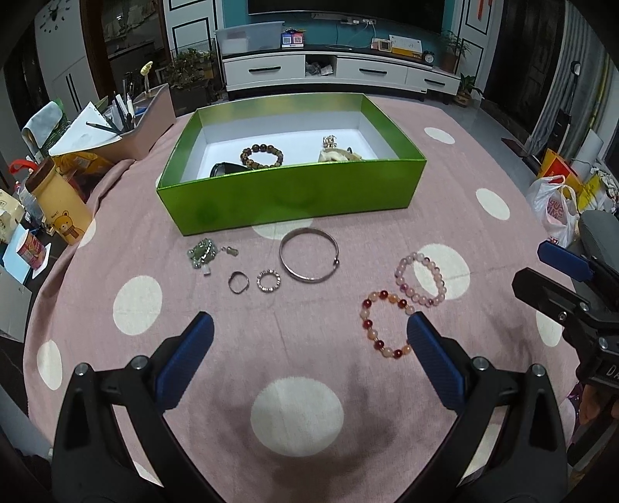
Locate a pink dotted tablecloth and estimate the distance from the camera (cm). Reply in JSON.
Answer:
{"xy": [301, 418], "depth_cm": 15.1}

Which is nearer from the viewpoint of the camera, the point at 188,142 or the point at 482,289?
the point at 482,289

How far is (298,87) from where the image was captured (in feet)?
5.204

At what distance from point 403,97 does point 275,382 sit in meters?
2.273

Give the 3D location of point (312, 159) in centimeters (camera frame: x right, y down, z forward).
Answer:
(0.5, -12.4, 33.1)

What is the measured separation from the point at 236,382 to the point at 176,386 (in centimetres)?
11.7

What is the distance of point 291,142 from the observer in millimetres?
359

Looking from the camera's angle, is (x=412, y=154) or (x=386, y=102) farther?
(x=386, y=102)

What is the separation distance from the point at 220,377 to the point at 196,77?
2081 mm

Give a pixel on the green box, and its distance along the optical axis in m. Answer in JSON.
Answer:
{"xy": [289, 194], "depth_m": 0.230}

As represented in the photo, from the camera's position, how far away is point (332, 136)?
0.346 m

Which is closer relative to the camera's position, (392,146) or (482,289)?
(482,289)

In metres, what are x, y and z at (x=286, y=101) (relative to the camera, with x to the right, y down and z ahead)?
(-0.037, -0.230, 0.329)

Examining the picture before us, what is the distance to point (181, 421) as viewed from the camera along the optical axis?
13.8cm

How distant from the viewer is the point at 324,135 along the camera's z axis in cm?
37.5

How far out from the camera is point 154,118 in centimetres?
36.5

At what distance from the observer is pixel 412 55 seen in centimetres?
148.6

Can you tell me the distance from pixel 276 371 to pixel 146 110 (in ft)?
1.639

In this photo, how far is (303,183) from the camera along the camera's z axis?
0.223m
